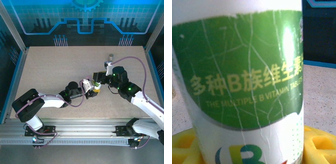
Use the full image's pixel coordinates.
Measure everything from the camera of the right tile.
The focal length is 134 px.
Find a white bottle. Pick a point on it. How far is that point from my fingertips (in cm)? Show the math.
Where the fingertips would meet: pixel (254, 130), depth ≈ 9.3 cm
White bottle: pixel (245, 68), depth ≈ 4.3 cm
Ahead = object depth - fingertip depth = 4.3 - 9.3 = -5.0 cm
Right of the fingertips ≈ -0.3 cm
Down from the fingertips ≈ -3.8 cm
Total distance = √(ahead² + right² + down²) = √((-5.0)² + (-0.3)² + (-3.8)²) = 6.3 cm
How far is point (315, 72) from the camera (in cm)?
47.7
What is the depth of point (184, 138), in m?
0.068
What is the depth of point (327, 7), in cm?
45.8
